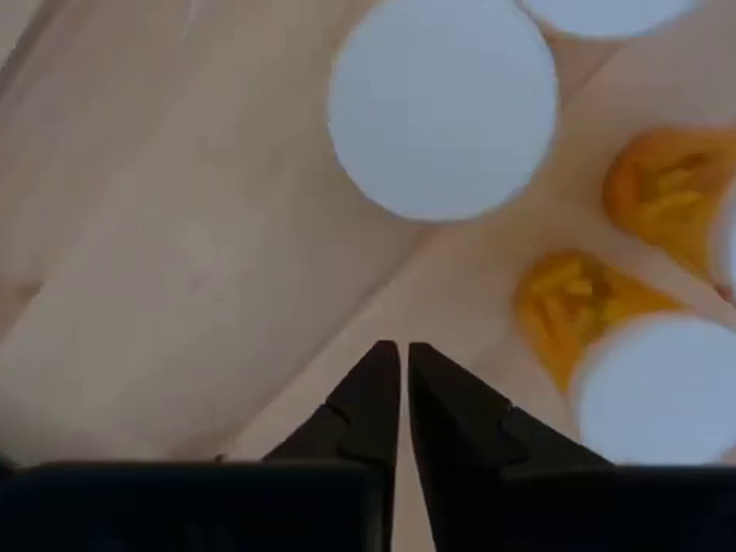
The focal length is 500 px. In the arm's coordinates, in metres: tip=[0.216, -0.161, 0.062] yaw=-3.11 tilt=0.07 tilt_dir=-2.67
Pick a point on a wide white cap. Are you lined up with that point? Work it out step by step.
Wide white cap: at (445, 105)
Going straight down, the gripper lands at: (382, 280)
Gap right in the image ≈ 0.004 m
Gap up in the image ≈ 0.054 m
Image right, in the arm's axes = (cos(yaw), sin(yaw)) = (cos(-3.11), sin(-3.11)) = (-1.000, -0.032)
Image up, in the arm's axes = (-sin(yaw), cos(yaw)) = (0.032, -1.000)
Move = gap right × image right + gap up × image up = 0.004 × (-1.000, -0.032) + 0.054 × (0.032, -1.000) = (-0.002, -0.054) m
Target = tip + move = (0.216, -0.161) + (-0.002, -0.054) = (0.214, -0.215) m
Distance to move = √((-0.002)² + (-0.054)²) = 0.054 m
Lined up (within 0.02 m)? 0.054 ≥ 0.02, so no
